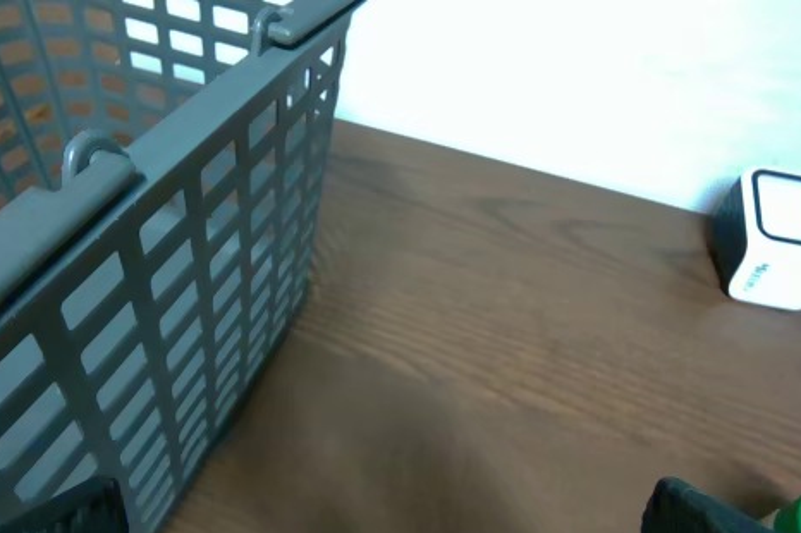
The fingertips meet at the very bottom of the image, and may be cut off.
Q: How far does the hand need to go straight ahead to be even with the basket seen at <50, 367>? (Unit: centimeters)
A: About 6.3 centimeters along the axis.
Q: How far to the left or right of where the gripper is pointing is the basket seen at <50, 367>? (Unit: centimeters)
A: About 9.3 centimeters left.
